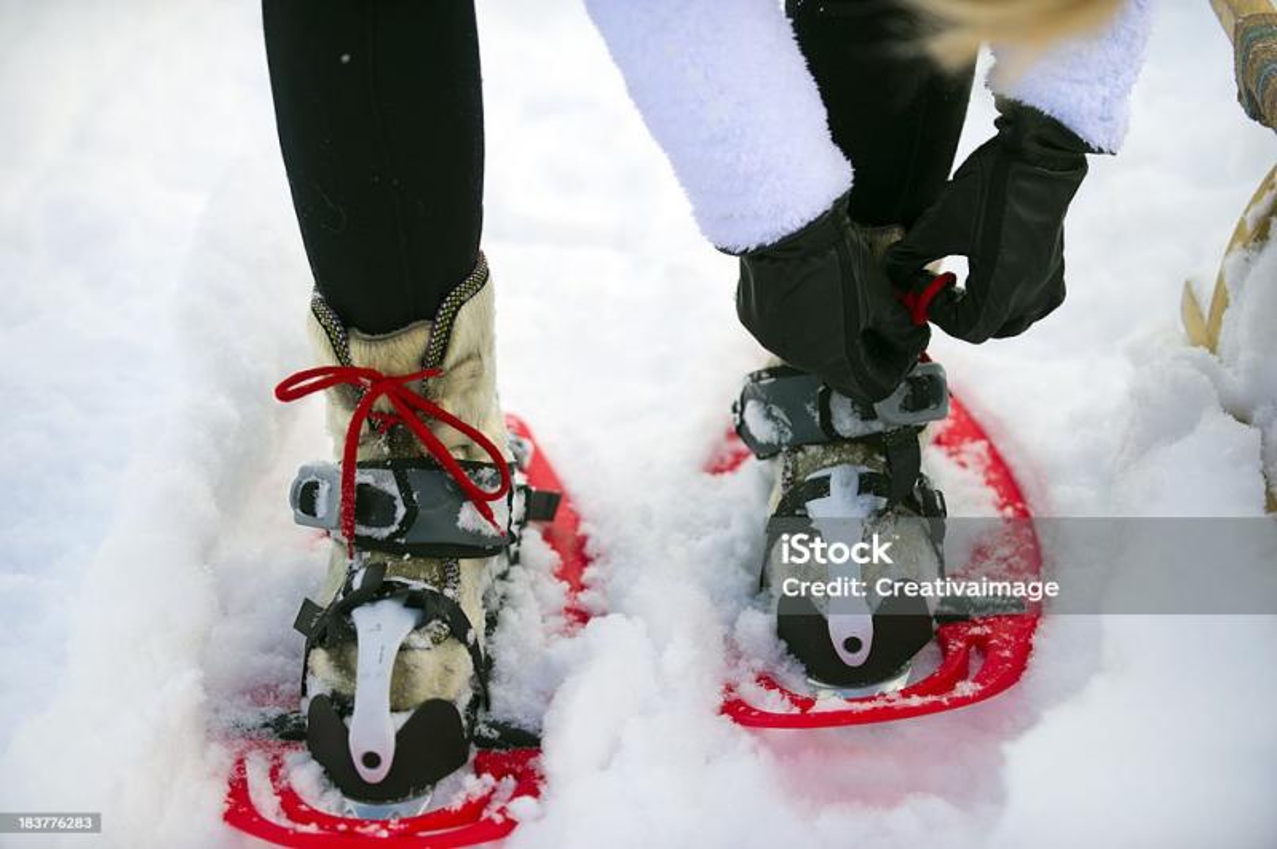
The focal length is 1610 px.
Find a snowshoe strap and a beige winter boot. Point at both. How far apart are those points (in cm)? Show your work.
Snowshoe strap: pixel (414, 506), depth ≈ 98.2 cm
Beige winter boot: pixel (406, 544), depth ≈ 98.8 cm
Offset in the image plane ≈ 2.4 cm
Depth offset = 98.8 - 98.2 = 0.6 cm
Distance = √(offset in the image plane² + depth offset²) = √(2.4² + 0.6²) = 2.5 cm
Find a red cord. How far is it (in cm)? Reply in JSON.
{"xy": [385, 420], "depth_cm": 98.9}
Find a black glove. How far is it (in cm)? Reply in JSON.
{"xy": [1000, 229], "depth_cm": 90.1}
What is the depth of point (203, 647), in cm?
103.4
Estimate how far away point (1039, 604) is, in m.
1.094
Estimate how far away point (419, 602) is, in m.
0.978
